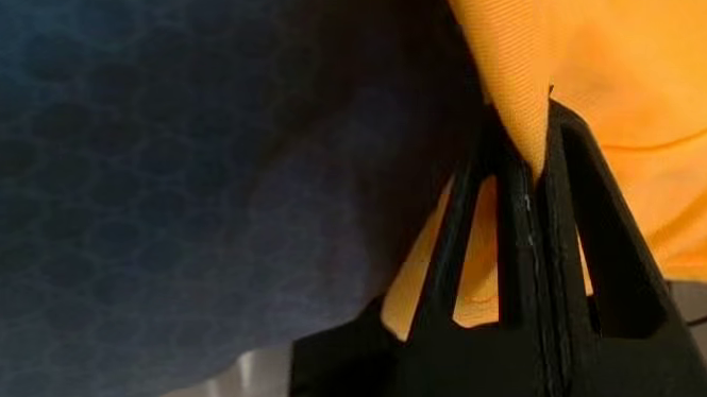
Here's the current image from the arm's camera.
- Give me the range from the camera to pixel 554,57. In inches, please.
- 5 in
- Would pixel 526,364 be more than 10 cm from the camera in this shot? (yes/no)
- no
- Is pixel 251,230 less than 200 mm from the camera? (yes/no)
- yes
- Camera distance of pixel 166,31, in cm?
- 10 cm
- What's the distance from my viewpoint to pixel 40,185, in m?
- 0.10 m
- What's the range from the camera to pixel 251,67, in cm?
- 10 cm
